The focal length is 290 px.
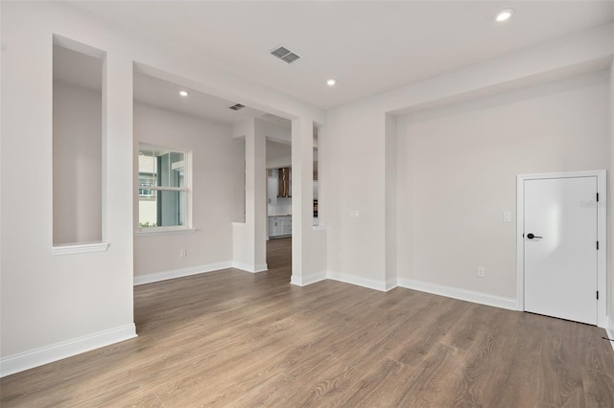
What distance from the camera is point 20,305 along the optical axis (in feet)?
7.36

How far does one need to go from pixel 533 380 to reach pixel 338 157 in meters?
3.78

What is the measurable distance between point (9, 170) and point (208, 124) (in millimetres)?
3736

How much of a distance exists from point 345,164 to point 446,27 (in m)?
2.50

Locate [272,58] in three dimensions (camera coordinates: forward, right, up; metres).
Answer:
(3.38, -0.40, 1.69)

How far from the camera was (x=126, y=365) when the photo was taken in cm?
234

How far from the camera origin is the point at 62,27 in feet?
8.05

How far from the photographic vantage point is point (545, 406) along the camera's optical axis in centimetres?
189

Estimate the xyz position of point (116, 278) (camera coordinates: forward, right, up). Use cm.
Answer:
(272, -179, -70)

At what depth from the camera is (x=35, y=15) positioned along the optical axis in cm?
232

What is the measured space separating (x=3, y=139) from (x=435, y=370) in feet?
12.3

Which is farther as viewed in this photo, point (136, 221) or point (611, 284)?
point (136, 221)

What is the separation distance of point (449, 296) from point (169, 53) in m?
4.67

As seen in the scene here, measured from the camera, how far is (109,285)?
268cm

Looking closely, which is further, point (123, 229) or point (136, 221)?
point (136, 221)

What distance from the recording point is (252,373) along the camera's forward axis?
2.26 m

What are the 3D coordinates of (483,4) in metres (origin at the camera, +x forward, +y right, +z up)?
(2.48, 1.51, 1.71)

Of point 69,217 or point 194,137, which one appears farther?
point 194,137

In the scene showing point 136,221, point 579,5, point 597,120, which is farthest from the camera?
point 136,221

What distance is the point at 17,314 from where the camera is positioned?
2.23 meters

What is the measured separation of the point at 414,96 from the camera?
13.3ft

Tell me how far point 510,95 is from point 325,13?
8.55 feet

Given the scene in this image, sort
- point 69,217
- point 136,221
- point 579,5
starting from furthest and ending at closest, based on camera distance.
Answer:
point 136,221
point 69,217
point 579,5
